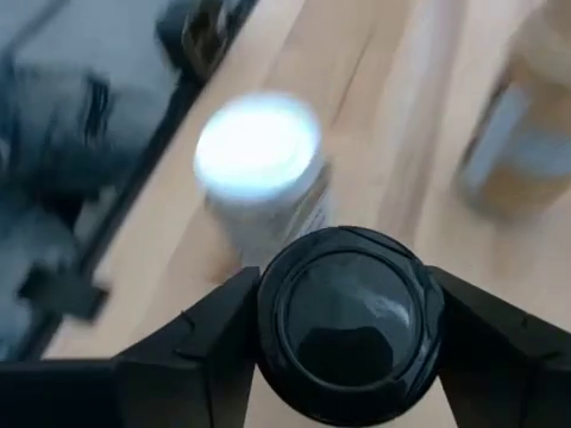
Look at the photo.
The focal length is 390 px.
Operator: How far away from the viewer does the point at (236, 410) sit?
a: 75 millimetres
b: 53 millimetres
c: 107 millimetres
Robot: a
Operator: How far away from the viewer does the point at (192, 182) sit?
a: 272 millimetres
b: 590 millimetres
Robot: a
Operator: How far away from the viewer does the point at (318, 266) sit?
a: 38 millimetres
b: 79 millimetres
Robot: b
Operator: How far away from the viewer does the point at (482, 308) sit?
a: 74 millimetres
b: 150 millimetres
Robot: a
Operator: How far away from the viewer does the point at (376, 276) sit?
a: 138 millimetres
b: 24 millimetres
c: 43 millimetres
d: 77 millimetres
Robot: d
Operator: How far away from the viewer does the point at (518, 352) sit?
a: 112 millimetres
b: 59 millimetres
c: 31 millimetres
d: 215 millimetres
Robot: b
